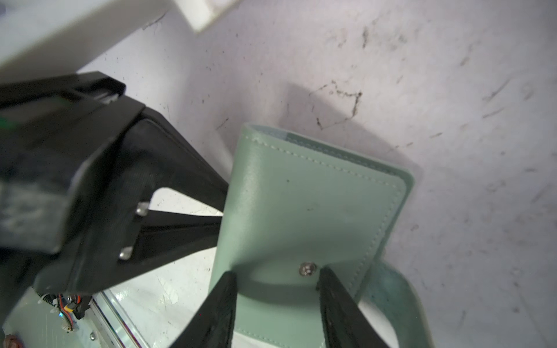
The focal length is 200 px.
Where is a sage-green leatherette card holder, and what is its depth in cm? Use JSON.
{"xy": [316, 199], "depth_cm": 8.3}
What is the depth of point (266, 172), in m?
0.08
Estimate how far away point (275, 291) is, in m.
0.10
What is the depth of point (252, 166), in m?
0.08
